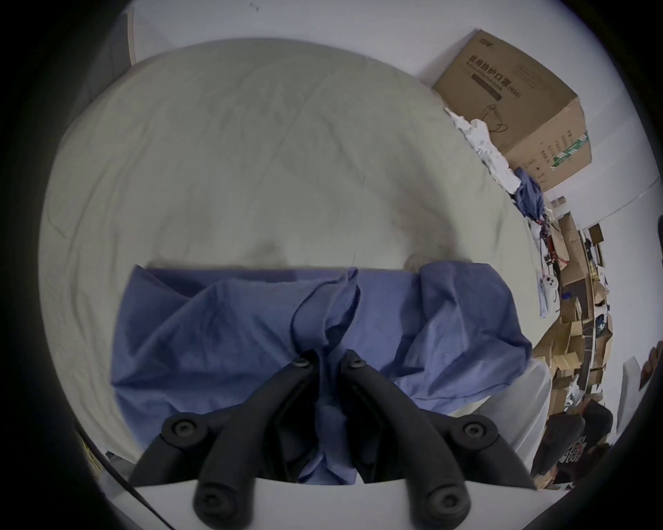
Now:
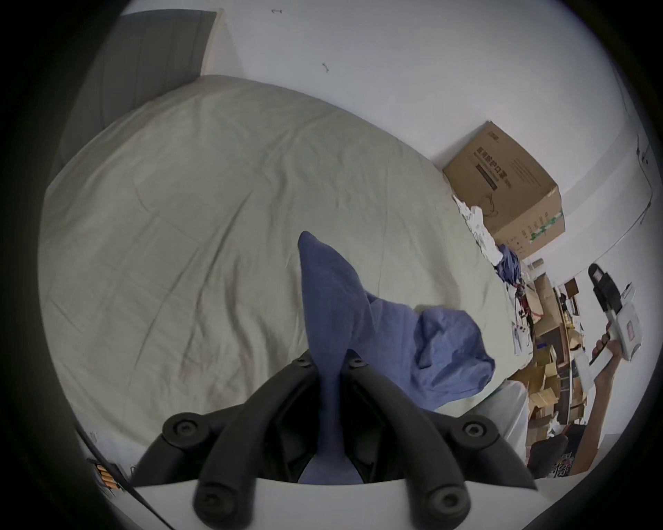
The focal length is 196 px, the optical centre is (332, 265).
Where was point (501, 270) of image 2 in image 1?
[520, 200]
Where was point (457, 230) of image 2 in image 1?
[449, 142]
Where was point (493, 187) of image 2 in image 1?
[497, 97]
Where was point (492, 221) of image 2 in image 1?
[501, 137]
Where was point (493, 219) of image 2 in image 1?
[503, 135]
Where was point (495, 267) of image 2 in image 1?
[512, 196]
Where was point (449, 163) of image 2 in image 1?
[439, 78]
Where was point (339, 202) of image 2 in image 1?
[209, 123]
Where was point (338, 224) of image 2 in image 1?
[193, 151]
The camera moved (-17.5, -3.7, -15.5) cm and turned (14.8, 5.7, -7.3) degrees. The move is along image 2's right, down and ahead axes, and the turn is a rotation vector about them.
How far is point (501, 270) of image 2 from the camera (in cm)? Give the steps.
Match in image 1: (520, 200)
Lens distortion: too large to triangulate
Depth ≈ 69.8 cm
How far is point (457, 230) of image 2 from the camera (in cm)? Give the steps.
Match in image 1: (449, 142)
Lens distortion: too large to triangulate
Depth ≈ 62.1 cm
